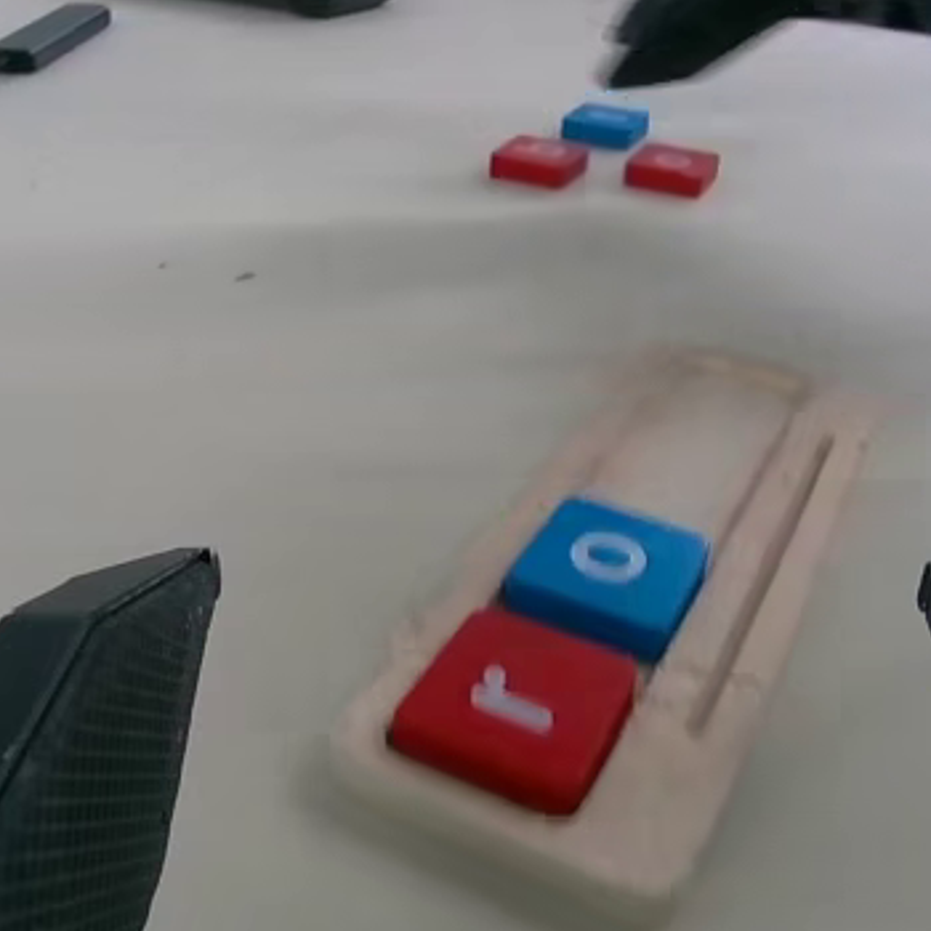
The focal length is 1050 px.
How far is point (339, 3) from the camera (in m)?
0.592
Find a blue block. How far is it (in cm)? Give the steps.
Pixel: (605, 123)
Edges: (563, 121), (648, 131)
Span in the image = sqrt((648 - 563)^2 + (131 - 121)^2) = 86 px
True span ≈ 3.5 cm
Depth = focal length * true span / span in the image = 1050 * 3.5 / 86 = 42.7 cm
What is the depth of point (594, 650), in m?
0.183
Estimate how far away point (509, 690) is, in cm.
17.5
